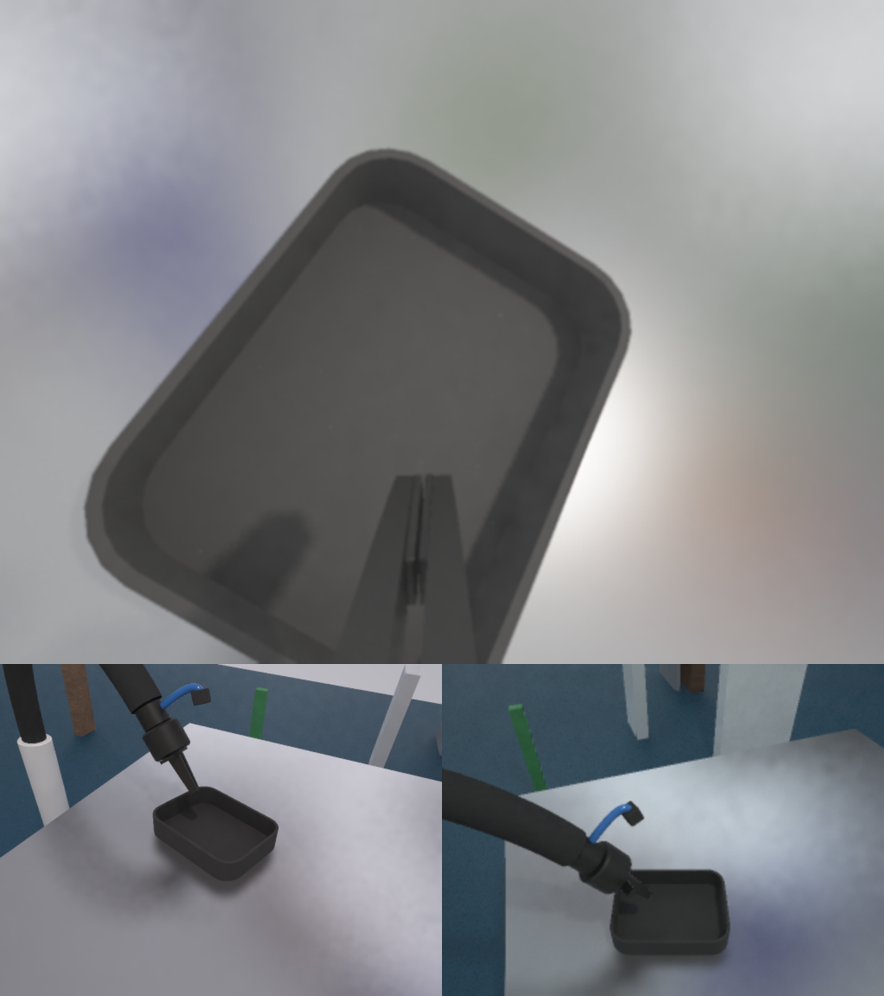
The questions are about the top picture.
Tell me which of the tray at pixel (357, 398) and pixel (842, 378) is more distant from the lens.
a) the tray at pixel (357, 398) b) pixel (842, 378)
b
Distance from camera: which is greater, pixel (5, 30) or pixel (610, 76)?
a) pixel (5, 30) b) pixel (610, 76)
b
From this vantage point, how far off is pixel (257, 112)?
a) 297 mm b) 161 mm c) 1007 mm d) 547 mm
a
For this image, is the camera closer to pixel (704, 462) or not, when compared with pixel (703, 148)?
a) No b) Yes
b
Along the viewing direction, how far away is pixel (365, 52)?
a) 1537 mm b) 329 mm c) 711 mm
b
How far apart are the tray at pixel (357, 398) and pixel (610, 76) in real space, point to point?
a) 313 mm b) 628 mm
a
